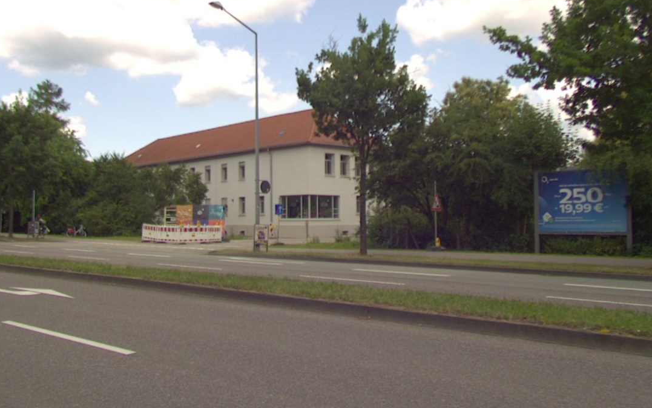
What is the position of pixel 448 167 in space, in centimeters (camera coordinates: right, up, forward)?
(569, 166, 2867)

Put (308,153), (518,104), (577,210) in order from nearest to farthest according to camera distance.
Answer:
(577,210) < (518,104) < (308,153)

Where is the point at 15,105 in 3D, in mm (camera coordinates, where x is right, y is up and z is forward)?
(-21669, 6684, 40737)

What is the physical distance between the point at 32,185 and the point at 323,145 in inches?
966

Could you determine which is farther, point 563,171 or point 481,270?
point 563,171

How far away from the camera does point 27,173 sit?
3996 cm

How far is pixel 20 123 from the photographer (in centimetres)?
4097

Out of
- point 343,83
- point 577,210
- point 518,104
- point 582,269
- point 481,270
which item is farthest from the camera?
point 518,104

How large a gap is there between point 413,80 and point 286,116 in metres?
43.1

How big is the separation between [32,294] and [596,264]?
52.7 ft

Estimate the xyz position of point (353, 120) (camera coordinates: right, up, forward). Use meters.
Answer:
(0.99, 3.06, 22.74)

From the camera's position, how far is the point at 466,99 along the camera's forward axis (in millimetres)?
31159

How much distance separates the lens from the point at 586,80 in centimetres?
1731

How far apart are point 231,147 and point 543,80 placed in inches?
1975

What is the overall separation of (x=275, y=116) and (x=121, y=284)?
56.7m

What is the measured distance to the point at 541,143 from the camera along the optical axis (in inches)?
1075

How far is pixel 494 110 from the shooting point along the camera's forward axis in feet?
97.5

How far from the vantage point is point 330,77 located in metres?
22.5

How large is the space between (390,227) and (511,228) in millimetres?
7597

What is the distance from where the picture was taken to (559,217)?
1056 inches

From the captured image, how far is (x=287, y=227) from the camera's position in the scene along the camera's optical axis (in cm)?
5548

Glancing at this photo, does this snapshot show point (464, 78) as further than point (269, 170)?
No

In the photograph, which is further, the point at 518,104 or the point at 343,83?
the point at 518,104
